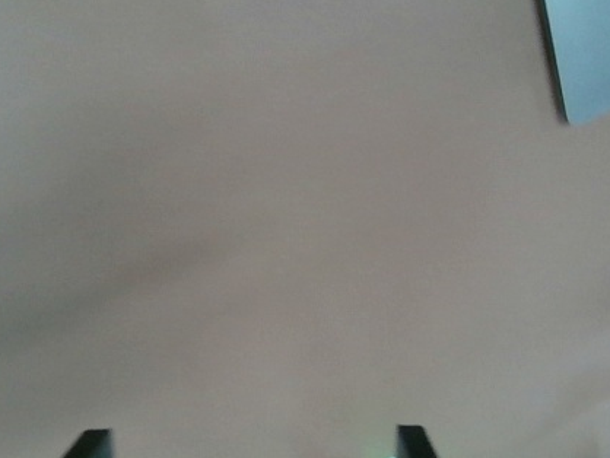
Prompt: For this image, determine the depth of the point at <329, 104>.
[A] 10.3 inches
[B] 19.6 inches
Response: [B]

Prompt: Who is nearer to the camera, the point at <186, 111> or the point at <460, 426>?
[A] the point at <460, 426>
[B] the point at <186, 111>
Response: [B]

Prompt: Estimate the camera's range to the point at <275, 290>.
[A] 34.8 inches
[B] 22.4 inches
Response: [B]

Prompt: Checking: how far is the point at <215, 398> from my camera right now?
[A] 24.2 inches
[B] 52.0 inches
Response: [A]

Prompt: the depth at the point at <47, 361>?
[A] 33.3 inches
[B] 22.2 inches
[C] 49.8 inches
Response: [B]

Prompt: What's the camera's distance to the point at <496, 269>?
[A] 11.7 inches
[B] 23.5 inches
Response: [B]

